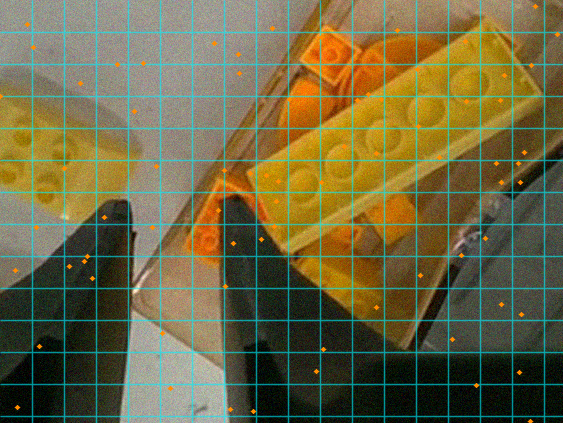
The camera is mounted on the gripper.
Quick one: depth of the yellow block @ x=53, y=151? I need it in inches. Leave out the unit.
11.3

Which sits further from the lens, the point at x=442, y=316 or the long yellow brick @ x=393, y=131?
point at x=442, y=316

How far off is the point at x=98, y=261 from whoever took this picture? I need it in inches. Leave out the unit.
4.7

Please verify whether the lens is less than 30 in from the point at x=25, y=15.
yes

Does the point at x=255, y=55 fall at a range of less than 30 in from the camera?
yes

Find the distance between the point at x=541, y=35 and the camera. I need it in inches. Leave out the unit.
11.2

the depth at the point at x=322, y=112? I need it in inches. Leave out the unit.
11.3

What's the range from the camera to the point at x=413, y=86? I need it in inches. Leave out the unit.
10.5

